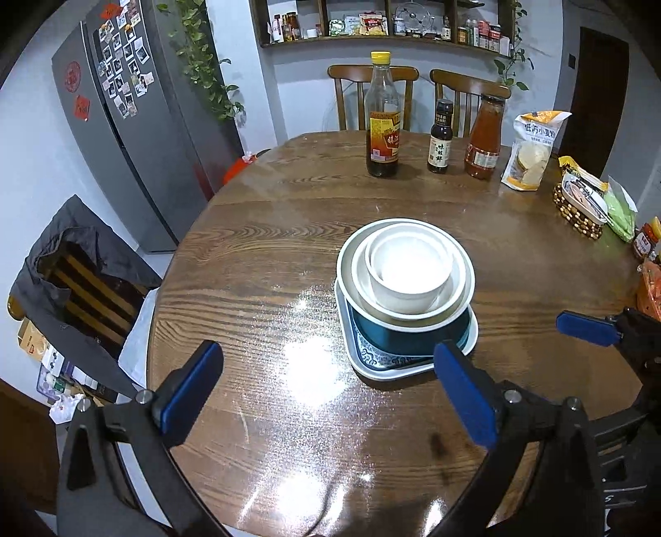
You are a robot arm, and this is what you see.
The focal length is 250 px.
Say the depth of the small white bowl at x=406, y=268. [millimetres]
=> I'd estimate 231 millimetres.
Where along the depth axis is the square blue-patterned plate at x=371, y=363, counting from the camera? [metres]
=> Estimated at 0.237 metres.
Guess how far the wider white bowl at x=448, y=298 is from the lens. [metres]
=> About 0.214 metres from the camera.
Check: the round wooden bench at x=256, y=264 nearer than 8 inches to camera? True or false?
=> False.
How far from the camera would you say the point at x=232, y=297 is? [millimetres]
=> I'd estimate 317 millimetres.
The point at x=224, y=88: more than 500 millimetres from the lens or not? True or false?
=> True.
